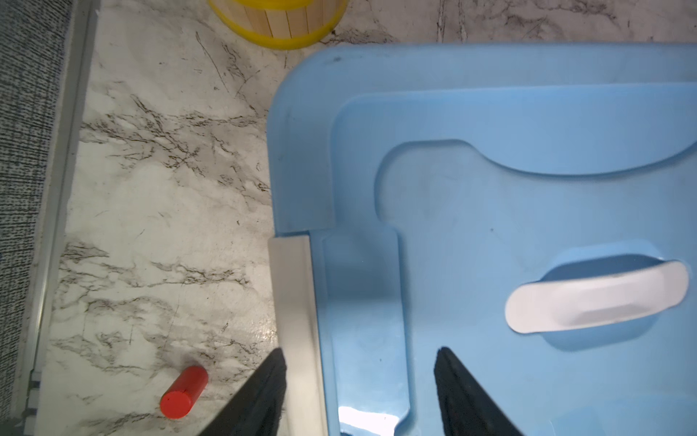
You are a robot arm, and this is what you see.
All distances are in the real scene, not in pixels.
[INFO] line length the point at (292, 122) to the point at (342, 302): 75 millimetres.
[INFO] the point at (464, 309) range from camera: 119 millimetres.
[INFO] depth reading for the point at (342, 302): 109 millimetres.
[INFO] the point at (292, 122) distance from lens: 98 millimetres.
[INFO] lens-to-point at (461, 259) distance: 117 millimetres.
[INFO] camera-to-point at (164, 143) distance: 254 millimetres.
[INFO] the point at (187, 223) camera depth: 262 millimetres.
